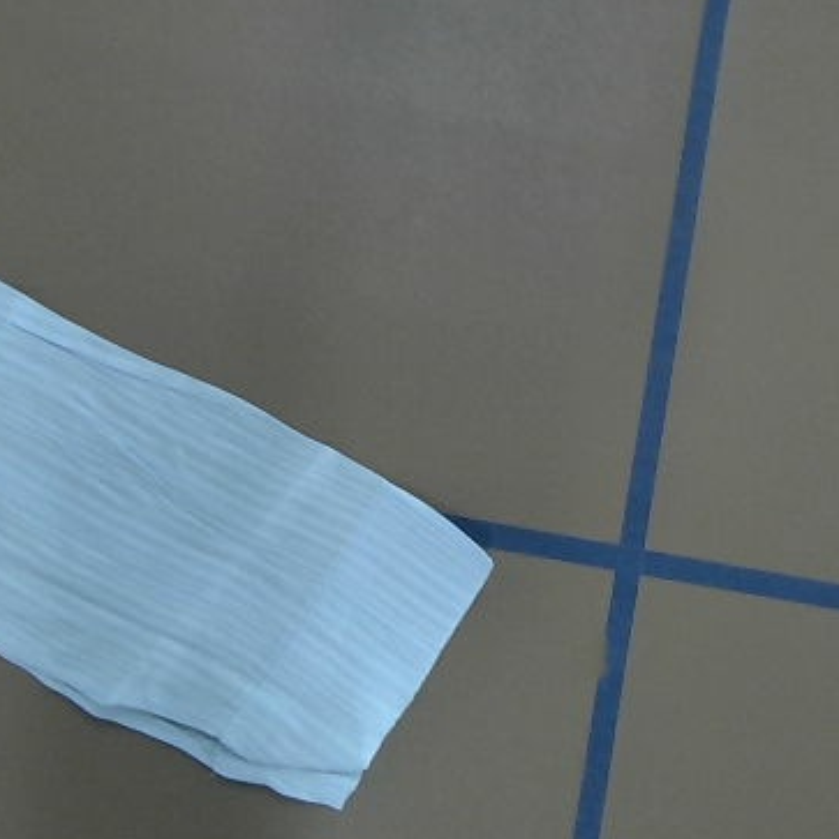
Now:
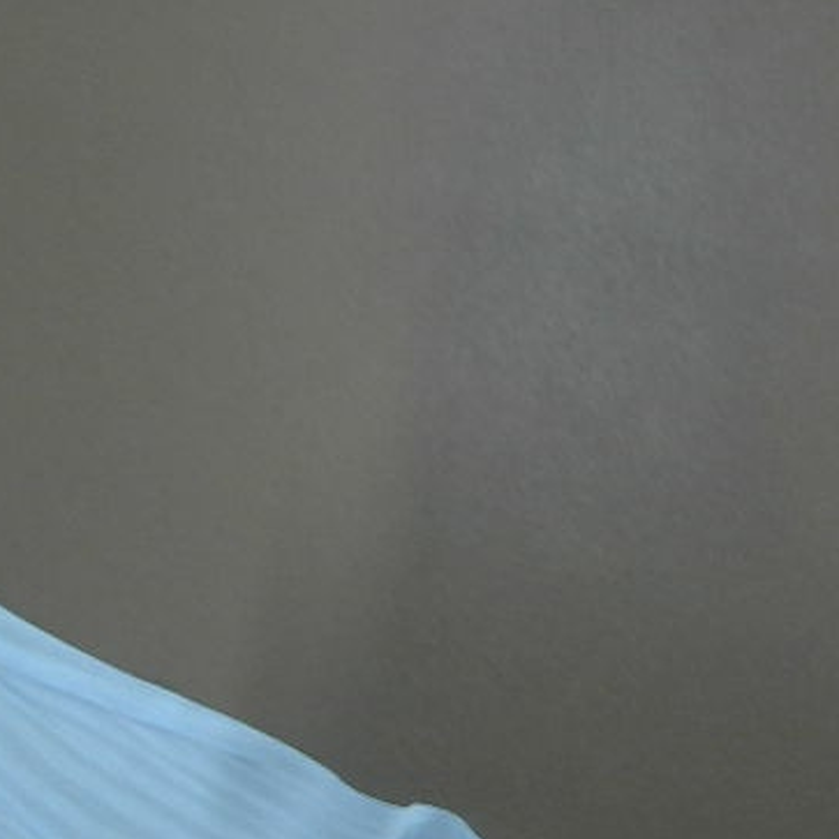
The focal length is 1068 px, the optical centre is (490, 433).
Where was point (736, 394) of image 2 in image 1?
[466, 198]
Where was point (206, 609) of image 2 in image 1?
[193, 327]
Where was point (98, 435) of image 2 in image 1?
[121, 239]
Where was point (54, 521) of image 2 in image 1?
[105, 286]
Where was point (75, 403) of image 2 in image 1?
[105, 221]
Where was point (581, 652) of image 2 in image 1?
[388, 339]
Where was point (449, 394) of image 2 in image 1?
[311, 206]
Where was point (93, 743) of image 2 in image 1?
[146, 396]
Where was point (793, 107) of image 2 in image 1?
[501, 21]
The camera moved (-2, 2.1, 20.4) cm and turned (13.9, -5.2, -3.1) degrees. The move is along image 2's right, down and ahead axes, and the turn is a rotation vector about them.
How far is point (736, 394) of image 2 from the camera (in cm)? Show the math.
In image 1: (466, 198)
Lens distortion: small
With the camera's turn undone = (466, 198) rotated by (-13.9, 5.2, 3.1) degrees = (568, 462)
Shift in x = 568 − 736 = -168 px
Pixels from centre = 568 − 490 = 78 px
Depth = (focal length × move right − pixels from centre × move ahead) ÷ shift = (1068 × (-2) − 78 × 20.4) ÷ (-168) = (-2136 − 1591.2) ÷ (-168) = -3727.2 ÷ (-168) = 22.2 cm
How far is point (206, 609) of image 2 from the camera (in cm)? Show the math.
In image 1: (193, 327)
Lens distortion: small
With the camera's turn undone = (193, 327) rotated by (-13.9, 5.2, 3.1) degrees = (294, 574)
Shift in x = 294 − 206 = 88 px
Pixels from centre = 294 − 490 = -196 px
Depth = (focal length × move right − pixels from centre × move ahead) ÷ shift = (1068 × (-2) − (-196) × 20.4) ÷ 88 = (-2136 − (-3998.4)) ÷ 88 = 1862.4 ÷ 88 = 21.2 cm
